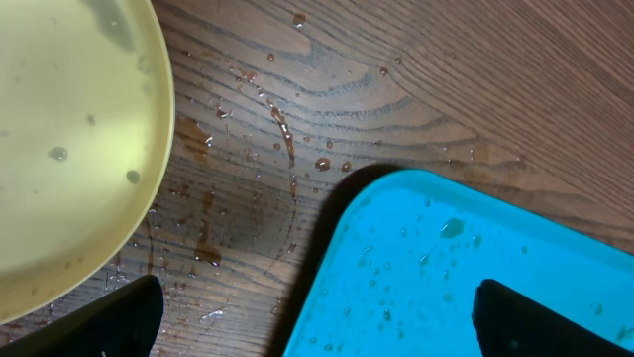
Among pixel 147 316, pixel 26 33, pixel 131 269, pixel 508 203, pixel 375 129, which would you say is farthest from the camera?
pixel 508 203

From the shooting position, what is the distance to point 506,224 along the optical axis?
0.240 meters

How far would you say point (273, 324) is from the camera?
7.83 inches

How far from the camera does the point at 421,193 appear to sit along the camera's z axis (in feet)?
0.683

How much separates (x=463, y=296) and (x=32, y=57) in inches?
11.34

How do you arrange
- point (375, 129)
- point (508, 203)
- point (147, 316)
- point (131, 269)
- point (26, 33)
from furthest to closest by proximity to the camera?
point (508, 203) → point (375, 129) → point (131, 269) → point (26, 33) → point (147, 316)

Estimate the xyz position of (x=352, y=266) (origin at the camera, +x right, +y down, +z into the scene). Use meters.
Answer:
(0.021, 0.055, 0.204)

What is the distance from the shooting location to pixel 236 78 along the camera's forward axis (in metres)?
0.163

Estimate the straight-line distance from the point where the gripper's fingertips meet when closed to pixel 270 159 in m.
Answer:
0.097

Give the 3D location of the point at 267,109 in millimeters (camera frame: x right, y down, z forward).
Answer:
(-27, -37, 171)

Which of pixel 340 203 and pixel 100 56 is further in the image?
pixel 340 203

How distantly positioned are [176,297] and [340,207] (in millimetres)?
105

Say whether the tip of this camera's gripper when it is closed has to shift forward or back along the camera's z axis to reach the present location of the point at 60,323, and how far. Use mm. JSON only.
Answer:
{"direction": "back", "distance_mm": 31}

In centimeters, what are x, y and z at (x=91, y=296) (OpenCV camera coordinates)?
(-11.5, 5.9, 16.1)

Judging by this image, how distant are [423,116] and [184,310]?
183mm

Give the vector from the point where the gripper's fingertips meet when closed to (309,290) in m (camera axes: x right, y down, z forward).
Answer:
(-0.005, 0.033, 0.099)

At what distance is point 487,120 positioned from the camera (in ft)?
0.724

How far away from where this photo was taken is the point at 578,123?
0.250m

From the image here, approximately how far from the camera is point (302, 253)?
0.195 m

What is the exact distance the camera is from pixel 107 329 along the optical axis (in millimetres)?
71

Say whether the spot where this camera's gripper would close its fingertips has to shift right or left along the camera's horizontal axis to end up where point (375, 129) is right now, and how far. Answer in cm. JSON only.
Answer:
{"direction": "right", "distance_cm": 3.5}

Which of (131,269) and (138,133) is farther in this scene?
(131,269)

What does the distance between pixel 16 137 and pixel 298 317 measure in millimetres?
165

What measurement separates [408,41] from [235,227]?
5.81 inches

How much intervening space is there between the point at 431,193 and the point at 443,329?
0.113 metres

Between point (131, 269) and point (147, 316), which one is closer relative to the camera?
point (147, 316)

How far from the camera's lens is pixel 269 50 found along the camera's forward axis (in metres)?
0.165
